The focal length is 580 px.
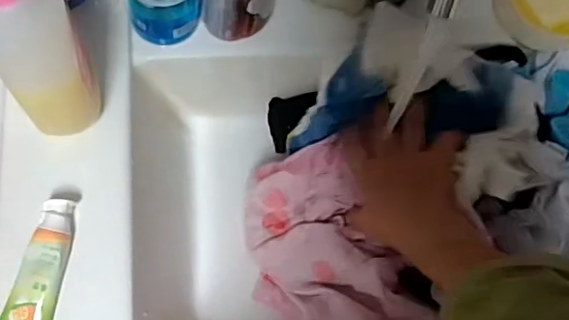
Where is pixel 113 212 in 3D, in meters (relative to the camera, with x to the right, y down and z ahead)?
(-0.153, 0.047, 0.499)

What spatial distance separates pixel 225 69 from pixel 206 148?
98 millimetres

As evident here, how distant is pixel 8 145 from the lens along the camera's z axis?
19.64 inches

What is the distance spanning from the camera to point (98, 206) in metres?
0.497

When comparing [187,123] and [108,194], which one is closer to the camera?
[108,194]

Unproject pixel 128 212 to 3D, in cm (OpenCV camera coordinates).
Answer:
(-14.0, 4.7, 50.3)

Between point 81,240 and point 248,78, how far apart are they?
262mm

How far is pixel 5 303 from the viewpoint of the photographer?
45.6cm

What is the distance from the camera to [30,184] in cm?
49.3

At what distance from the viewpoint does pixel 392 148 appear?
0.556 meters

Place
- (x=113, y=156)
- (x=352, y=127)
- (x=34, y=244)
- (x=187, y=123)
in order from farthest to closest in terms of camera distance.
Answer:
(x=187, y=123), (x=352, y=127), (x=113, y=156), (x=34, y=244)

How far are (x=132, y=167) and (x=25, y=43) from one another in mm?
166

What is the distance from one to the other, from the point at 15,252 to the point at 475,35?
0.498m

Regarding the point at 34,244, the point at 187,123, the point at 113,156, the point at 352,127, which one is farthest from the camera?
the point at 187,123

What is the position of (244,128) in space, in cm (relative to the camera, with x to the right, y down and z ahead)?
(-4.8, -3.7, 67.1)

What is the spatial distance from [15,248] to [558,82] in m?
0.566

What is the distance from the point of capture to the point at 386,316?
0.534 meters

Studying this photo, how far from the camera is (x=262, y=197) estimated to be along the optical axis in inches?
24.27

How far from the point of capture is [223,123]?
66.9 cm

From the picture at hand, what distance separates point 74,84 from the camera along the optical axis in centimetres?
43.2

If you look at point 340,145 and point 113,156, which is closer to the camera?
point 113,156

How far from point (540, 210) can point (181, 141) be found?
1.208 feet

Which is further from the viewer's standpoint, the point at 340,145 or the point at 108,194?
the point at 340,145
